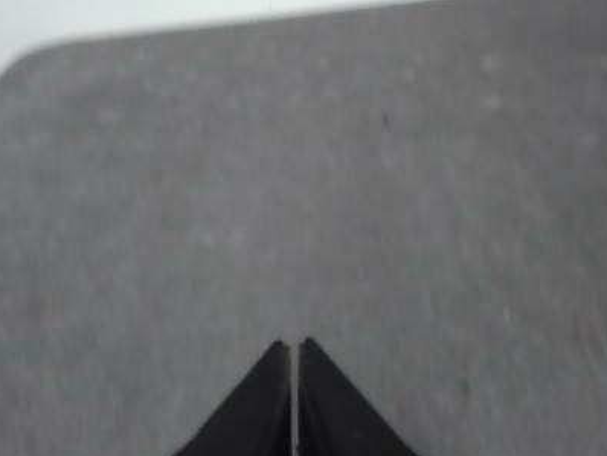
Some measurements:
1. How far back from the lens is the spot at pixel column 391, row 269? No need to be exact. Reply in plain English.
The camera is separated from the spot at pixel column 391, row 269 by 338 millimetres.
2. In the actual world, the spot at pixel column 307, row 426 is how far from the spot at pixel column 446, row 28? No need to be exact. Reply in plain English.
The estimated distance from the spot at pixel column 446, row 28 to the spot at pixel column 307, row 426 is 559 millimetres.
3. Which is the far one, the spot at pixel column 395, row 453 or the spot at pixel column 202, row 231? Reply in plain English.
Of the spot at pixel column 395, row 453 and the spot at pixel column 202, row 231, the one with the larger depth is the spot at pixel column 202, row 231.
